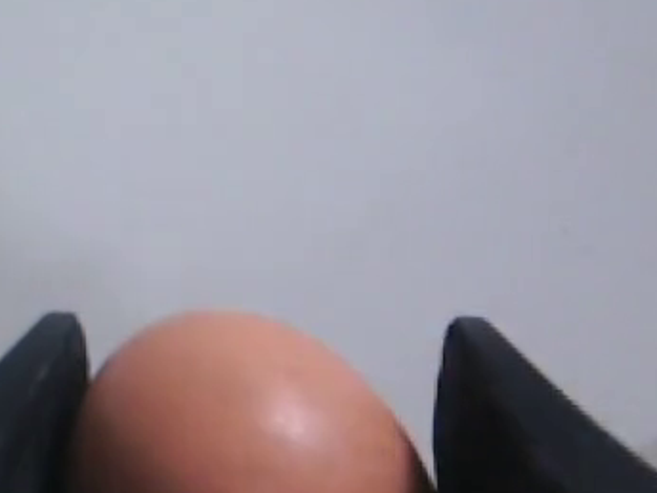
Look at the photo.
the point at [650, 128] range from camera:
40.0 cm
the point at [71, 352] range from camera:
10.7 cm
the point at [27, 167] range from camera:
37.3 cm
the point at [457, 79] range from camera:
38.3 cm
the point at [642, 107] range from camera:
39.5 cm
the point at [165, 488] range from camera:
9.8 cm
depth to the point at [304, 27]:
36.1 cm
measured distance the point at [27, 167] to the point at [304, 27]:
12.5 cm
